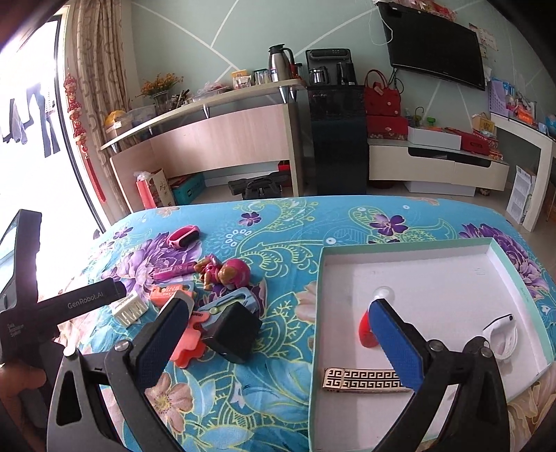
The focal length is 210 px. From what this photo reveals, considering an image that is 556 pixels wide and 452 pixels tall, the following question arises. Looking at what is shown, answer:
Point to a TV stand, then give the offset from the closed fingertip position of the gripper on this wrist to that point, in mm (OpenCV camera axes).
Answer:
(438, 167), offset (1060, -509, 917)

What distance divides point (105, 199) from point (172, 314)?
1.653 metres

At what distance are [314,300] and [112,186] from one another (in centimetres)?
166.1

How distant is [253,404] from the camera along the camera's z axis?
5.89 inches

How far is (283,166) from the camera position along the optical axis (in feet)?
4.800

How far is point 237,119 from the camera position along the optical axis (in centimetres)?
127.0

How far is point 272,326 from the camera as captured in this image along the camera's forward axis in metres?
0.222

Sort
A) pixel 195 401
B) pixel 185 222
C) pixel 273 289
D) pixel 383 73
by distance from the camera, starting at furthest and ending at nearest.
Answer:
pixel 383 73, pixel 185 222, pixel 273 289, pixel 195 401

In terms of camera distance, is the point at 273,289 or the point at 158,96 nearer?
the point at 273,289

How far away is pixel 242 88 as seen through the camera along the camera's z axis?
0.765 metres

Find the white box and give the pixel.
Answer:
(463,290)

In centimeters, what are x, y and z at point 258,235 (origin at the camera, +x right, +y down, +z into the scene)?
(-3.1, -0.6, 35.6)

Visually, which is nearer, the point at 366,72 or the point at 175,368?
the point at 175,368

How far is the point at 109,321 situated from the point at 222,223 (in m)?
0.277

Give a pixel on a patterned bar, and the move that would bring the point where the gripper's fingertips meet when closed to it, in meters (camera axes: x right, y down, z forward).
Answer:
[361,380], offset (0.070, 0.082, 0.011)

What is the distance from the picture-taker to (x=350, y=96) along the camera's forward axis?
91.6cm

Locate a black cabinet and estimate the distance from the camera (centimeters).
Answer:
[339,153], 114.6 centimeters

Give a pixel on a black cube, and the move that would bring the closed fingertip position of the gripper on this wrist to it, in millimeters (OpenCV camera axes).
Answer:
(233, 330), offset (-43, 50, 57)

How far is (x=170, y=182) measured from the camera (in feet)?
5.099

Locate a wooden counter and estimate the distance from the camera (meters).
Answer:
(215, 143), 1.401 meters

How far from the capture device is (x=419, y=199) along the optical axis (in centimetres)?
36.5

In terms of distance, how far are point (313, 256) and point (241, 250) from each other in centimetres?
11.3

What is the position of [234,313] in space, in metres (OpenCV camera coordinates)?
(-0.042, 0.073, 0.198)
